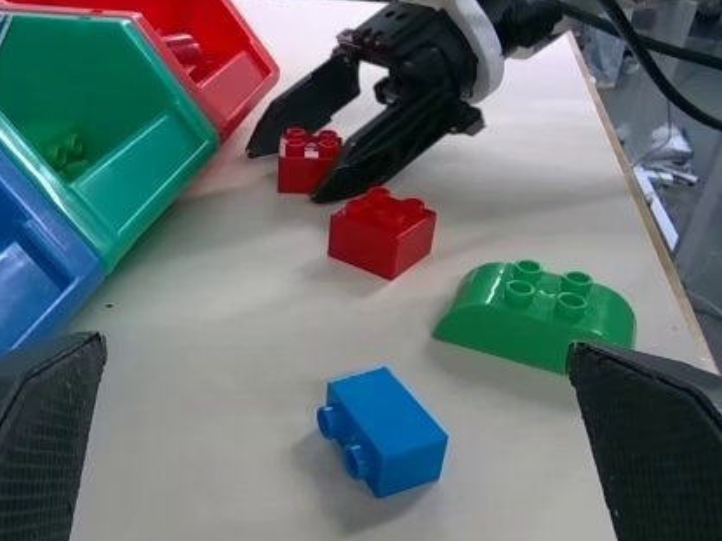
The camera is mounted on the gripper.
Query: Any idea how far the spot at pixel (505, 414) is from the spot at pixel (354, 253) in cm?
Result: approx. 9.7 centimeters
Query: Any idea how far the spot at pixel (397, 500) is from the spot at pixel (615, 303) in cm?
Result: approx. 10.6 centimeters
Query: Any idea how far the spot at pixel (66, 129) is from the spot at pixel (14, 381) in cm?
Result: approx. 25.9 centimeters
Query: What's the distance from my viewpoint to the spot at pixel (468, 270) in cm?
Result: approx. 28.2 centimeters
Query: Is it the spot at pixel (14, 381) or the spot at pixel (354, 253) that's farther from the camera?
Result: the spot at pixel (354, 253)
